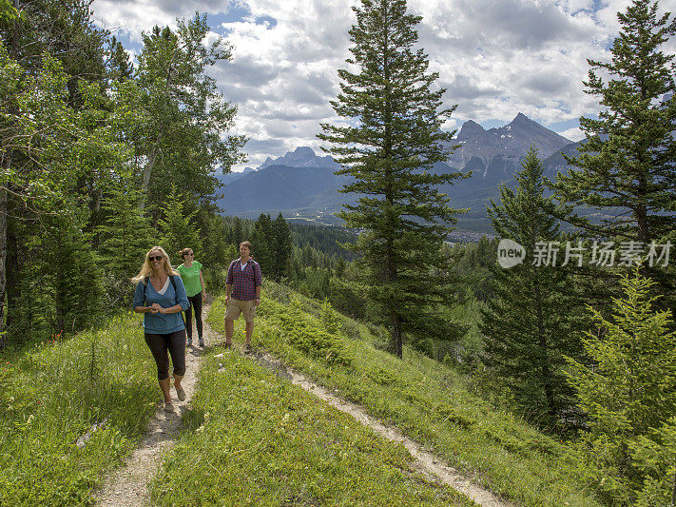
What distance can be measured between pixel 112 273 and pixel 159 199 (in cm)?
1113

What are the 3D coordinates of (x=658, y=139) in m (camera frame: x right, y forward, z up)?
(11.09, 11.92, 3.95)

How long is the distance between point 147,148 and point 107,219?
4.90 m

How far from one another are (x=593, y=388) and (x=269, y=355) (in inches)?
310

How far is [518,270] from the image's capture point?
17.4m

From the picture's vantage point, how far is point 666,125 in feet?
38.8

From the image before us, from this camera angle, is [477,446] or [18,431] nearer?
[18,431]

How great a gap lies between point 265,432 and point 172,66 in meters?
20.3

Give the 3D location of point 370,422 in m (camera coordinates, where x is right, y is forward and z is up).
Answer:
(0.63, 6.59, -3.34)

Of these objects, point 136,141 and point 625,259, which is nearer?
point 625,259

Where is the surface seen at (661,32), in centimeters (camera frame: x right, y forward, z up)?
(1163, 1239, 795)

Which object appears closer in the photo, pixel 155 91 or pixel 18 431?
pixel 18 431

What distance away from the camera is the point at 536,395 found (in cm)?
1569

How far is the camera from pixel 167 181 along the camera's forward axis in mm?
21046

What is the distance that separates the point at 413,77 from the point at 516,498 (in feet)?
49.7

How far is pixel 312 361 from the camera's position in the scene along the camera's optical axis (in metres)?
8.63

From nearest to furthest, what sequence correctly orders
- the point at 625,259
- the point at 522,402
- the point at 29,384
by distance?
the point at 29,384, the point at 625,259, the point at 522,402

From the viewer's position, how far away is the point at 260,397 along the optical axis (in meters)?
5.93

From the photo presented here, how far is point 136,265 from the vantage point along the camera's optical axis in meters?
13.5

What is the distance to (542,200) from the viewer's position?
16.2m

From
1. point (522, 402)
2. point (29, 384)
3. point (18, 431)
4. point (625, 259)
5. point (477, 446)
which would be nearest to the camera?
point (18, 431)

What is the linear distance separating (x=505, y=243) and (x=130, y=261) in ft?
59.8

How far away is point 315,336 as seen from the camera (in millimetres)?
9585
